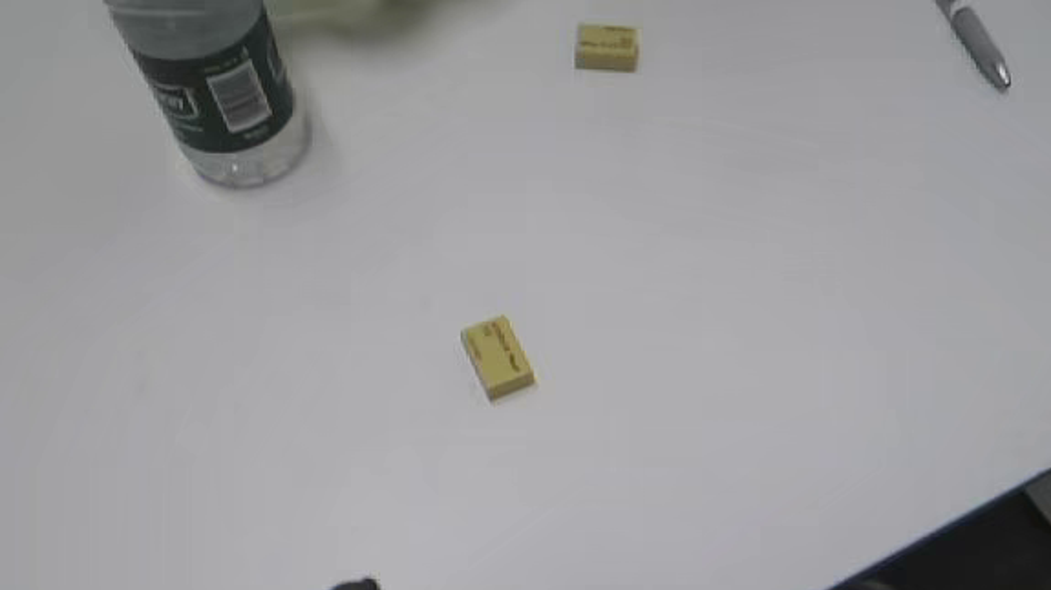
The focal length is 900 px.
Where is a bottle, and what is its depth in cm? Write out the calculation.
Pixel: (205, 53)
Edge pixels: (158, 102), (279, 55)
Span in pixels = √((279 − 158)² + (102 − 55)²) = 130 px
Physical span ≈ 5.5 cm
Distance = focal length × physical span / span in pixels = 900 × 5.5 / 130 = 38.1 cm
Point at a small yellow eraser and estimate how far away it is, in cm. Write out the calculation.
Pixel: (607, 46)
Edge pixels: (576, 46), (638, 49)
Span in pixels = √((638 − 576)² + (49 − 46)²) = 62 px
Physical span ≈ 3.2 cm
Distance = focal length × physical span / span in pixels = 900 × 3.2 / 62 = 46.5 cm
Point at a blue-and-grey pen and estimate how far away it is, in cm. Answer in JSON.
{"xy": [969, 28], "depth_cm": 49.2}
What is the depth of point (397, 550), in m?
0.35
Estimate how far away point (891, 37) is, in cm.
49.3
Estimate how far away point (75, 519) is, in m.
0.35
